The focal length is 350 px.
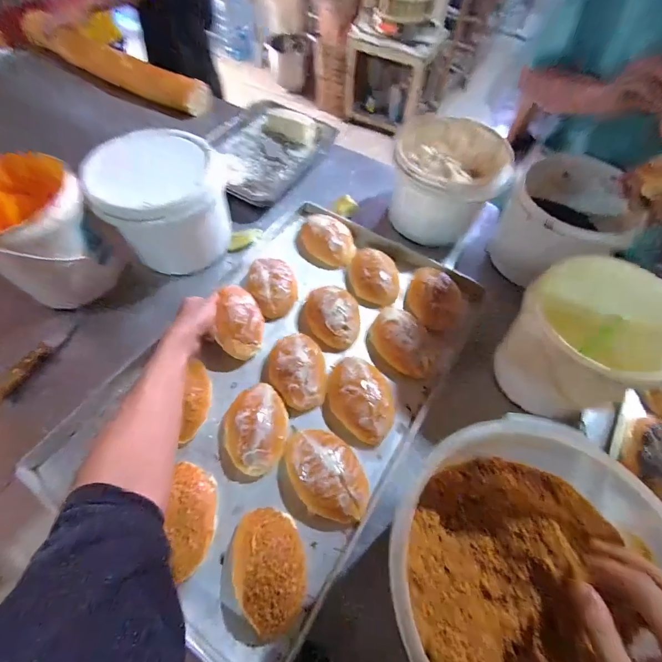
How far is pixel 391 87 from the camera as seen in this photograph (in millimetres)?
2238

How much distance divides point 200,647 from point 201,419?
0.272m

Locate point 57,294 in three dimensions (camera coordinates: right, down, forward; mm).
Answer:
(-471, -64, 610)

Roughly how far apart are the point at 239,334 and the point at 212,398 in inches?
4.52

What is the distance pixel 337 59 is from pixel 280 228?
2.099 m

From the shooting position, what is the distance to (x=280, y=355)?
0.575 m

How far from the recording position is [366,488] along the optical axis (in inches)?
19.55

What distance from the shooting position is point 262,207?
0.815 meters

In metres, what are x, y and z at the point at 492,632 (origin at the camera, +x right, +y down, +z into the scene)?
(0.149, 0.279, 0.327)

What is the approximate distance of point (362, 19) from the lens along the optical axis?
6.654 ft

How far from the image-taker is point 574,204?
0.718 m

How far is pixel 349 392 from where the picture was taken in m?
0.544

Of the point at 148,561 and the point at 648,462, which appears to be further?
the point at 648,462

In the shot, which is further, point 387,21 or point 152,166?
point 387,21

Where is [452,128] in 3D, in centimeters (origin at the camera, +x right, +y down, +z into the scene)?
(26.2, -43.5, 75.9)

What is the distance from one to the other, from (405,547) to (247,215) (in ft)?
2.369

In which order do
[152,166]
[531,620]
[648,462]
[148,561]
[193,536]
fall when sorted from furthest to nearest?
[152,166] > [648,462] > [193,536] > [531,620] > [148,561]

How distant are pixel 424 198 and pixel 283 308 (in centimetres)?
35.0

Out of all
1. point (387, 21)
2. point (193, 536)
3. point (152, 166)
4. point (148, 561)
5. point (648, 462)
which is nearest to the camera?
point (148, 561)

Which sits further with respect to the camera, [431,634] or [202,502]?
[202,502]

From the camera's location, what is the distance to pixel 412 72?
2124 millimetres

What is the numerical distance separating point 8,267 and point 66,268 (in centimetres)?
8.6

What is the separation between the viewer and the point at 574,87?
68.5 centimetres
